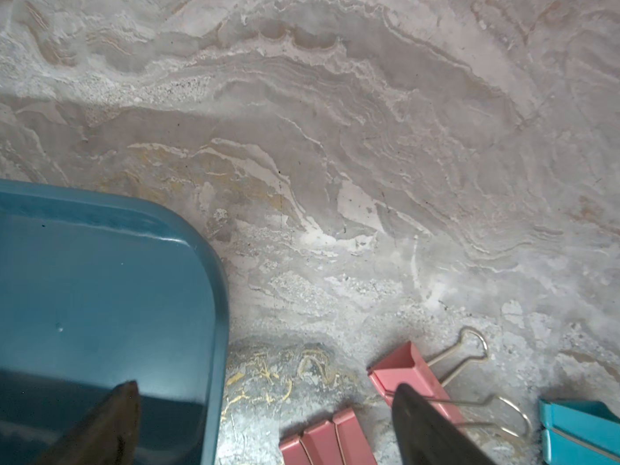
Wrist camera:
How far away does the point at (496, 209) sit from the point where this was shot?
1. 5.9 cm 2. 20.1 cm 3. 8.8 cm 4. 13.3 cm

2

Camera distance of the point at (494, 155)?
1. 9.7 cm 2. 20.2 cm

2

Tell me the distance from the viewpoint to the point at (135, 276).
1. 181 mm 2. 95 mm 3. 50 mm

1

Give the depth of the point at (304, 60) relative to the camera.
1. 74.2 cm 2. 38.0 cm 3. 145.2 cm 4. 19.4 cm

4

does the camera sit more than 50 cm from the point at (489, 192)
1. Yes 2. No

2

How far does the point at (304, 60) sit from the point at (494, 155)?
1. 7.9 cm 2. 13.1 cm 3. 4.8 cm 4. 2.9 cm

2

